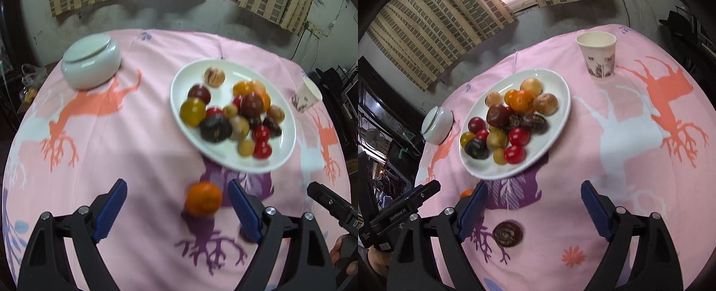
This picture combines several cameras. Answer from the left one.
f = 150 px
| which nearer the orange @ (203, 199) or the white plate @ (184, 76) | orange |
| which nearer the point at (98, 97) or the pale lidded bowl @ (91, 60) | pale lidded bowl @ (91, 60) |
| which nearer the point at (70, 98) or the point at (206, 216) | point at (206, 216) |
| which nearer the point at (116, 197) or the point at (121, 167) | point at (116, 197) |
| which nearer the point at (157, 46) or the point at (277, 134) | point at (277, 134) |
